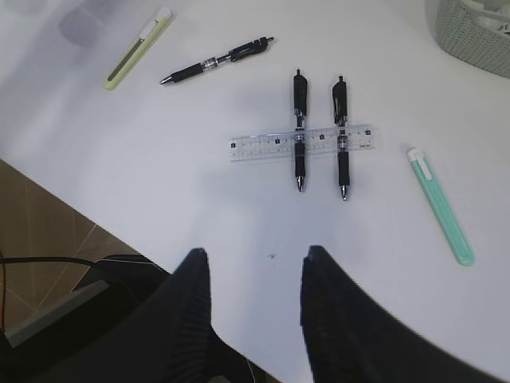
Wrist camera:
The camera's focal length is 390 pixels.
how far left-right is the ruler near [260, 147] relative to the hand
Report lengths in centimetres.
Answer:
right by 1.5
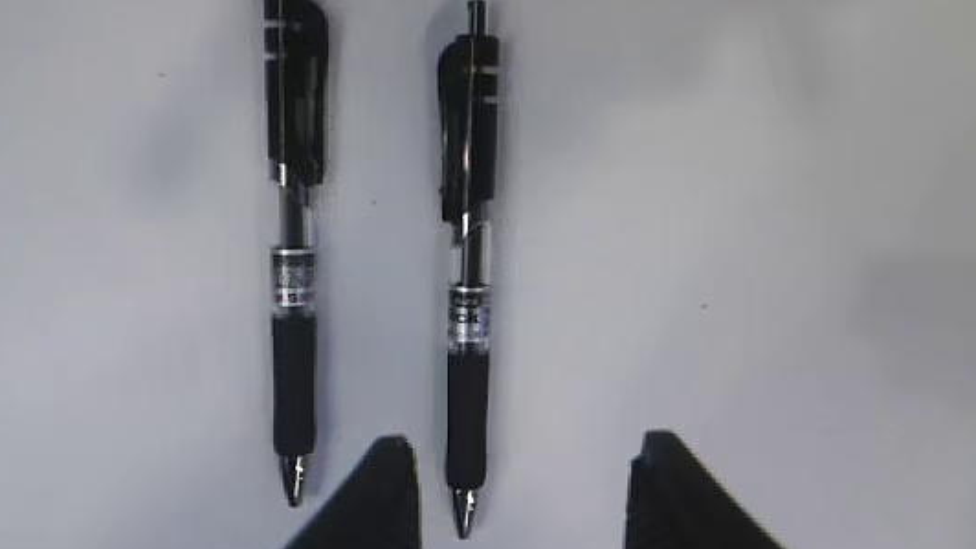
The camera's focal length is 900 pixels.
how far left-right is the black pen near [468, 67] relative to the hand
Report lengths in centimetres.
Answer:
left by 1.0
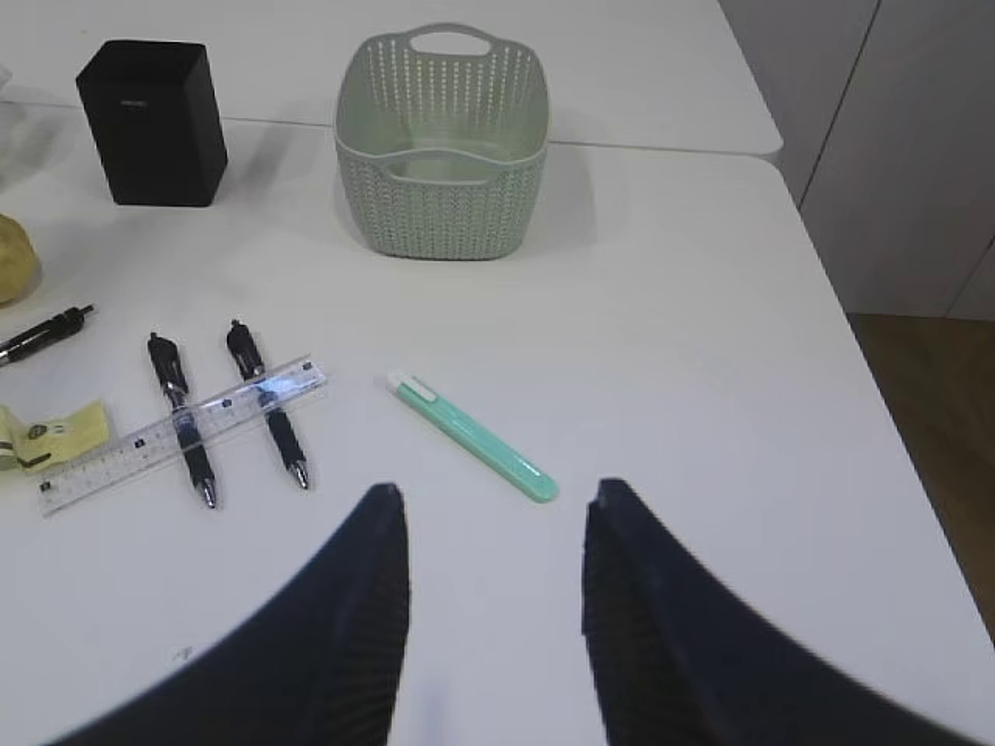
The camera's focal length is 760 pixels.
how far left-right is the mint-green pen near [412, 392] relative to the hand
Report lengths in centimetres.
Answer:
left by 4.3
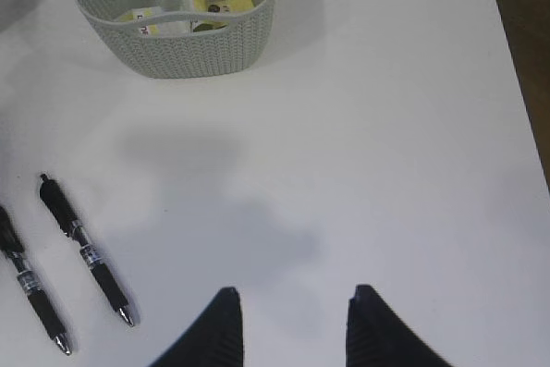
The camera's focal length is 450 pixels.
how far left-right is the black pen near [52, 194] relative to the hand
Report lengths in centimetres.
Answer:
left by 18.9
